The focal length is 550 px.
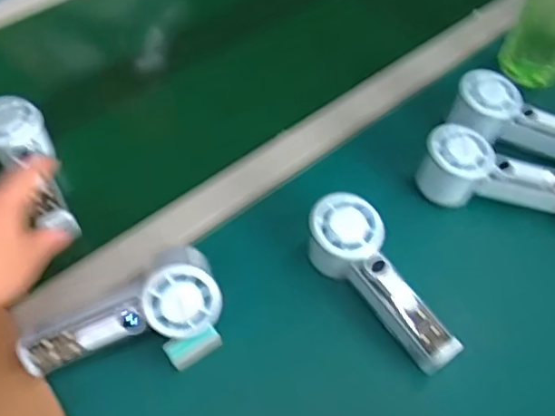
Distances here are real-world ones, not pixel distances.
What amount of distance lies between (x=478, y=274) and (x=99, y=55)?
1.100 m

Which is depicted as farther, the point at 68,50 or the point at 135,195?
the point at 135,195

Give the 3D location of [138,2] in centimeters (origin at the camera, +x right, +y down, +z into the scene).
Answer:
(-31.5, -46.6, 122.1)

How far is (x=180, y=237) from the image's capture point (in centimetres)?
50.4

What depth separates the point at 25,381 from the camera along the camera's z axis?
437 mm

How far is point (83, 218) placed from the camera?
1.534 m

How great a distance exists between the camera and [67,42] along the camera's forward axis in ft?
4.365

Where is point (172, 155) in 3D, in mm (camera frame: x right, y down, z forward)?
(-276, -139, 1445)

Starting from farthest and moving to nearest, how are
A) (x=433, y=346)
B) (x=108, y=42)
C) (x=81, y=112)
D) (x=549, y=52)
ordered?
(x=81, y=112), (x=108, y=42), (x=549, y=52), (x=433, y=346)

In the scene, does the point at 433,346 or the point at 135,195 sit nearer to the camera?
the point at 433,346

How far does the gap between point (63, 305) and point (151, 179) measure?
3.390ft

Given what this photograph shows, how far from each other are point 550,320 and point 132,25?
3.496 feet

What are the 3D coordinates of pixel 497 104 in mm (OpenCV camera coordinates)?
(210, -99, 520)

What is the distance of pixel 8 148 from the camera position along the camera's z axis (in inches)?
20.83

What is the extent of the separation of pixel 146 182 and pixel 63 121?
0.268 meters

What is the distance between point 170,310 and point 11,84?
121.4cm

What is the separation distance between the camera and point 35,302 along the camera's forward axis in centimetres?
47.5

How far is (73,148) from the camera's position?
1.470 metres

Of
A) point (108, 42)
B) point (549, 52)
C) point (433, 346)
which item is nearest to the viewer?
point (433, 346)

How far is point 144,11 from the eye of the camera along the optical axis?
4.039 ft

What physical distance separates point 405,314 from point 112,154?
1193mm

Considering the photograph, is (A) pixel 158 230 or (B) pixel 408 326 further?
(A) pixel 158 230

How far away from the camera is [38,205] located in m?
0.502
